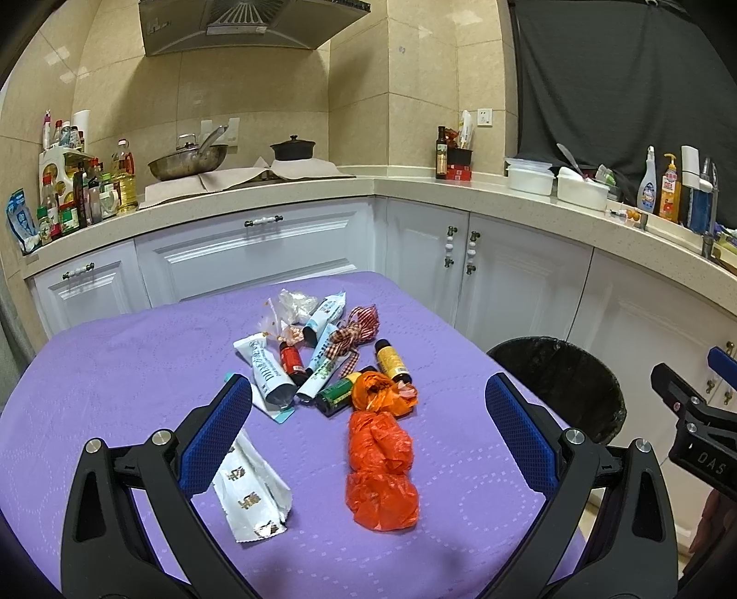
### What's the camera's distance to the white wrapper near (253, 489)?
approx. 17 centimetres

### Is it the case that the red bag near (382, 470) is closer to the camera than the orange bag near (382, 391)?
yes

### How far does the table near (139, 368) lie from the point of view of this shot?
approx. 28 centimetres

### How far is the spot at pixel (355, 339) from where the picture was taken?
approx. 34 centimetres

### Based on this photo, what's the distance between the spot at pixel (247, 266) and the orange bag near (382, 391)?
approx. 69 centimetres

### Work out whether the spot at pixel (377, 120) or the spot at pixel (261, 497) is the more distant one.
the spot at pixel (377, 120)

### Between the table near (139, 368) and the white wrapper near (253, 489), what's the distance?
approx. 25 centimetres

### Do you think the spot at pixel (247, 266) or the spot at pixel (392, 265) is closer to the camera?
the spot at pixel (247, 266)

